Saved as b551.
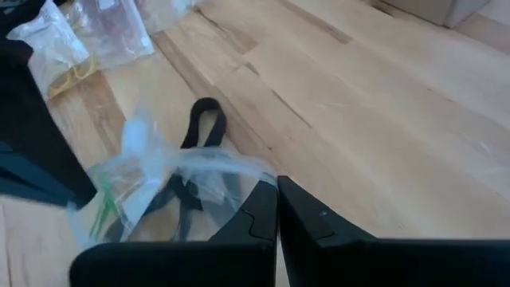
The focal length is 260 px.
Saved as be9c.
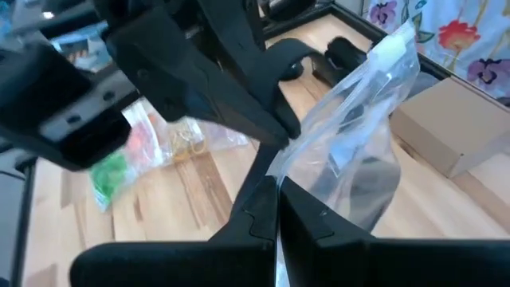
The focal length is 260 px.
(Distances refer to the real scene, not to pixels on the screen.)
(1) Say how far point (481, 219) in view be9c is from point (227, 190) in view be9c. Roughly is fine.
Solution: 13 inches
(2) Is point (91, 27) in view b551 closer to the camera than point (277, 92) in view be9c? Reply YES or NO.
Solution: NO
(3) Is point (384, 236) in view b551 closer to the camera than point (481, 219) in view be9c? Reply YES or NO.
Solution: YES
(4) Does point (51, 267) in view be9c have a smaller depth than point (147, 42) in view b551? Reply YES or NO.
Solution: NO
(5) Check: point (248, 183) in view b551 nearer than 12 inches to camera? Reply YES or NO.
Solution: YES
